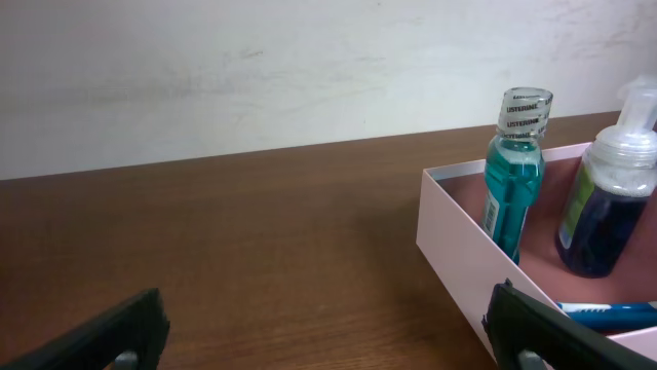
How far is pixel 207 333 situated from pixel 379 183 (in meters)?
0.30

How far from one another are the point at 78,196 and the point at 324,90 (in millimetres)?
435

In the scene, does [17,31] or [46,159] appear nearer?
[17,31]

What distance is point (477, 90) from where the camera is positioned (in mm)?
622

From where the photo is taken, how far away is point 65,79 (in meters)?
0.53

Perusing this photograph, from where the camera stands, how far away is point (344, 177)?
0.51 m

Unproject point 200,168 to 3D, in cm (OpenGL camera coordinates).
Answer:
(-22.4, 3.1, -58.0)

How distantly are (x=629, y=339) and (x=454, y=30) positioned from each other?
0.53 meters

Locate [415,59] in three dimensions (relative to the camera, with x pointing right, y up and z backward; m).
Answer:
(0.150, 0.222, -0.581)

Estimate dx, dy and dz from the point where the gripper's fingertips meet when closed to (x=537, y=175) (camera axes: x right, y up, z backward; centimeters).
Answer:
(15.2, 4.2, -14.5)

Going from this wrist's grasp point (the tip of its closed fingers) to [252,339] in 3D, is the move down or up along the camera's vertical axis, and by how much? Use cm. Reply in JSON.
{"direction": "down", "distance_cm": 9.6}

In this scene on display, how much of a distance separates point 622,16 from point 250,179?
0.70 meters

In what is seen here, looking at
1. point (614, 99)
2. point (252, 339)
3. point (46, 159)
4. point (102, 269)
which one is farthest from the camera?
point (614, 99)

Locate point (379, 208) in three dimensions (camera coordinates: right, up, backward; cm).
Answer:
(6.5, -2.9, -43.6)

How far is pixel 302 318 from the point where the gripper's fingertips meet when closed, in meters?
0.22

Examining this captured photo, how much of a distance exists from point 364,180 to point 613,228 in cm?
29.3

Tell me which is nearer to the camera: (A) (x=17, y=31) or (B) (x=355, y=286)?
(B) (x=355, y=286)

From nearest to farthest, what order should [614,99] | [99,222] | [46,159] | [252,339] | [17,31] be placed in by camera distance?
[252,339], [99,222], [17,31], [46,159], [614,99]

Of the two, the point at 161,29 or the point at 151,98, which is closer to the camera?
the point at 161,29

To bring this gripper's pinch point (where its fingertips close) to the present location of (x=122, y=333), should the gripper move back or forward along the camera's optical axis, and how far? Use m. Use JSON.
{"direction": "back", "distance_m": 0.019}

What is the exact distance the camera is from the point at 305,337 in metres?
0.28

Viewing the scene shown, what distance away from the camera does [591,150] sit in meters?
0.29

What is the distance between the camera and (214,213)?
453 mm

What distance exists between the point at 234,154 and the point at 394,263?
0.39 m

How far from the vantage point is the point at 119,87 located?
1.799 feet

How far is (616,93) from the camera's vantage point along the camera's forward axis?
0.66 meters

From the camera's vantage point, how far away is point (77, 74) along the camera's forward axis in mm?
531
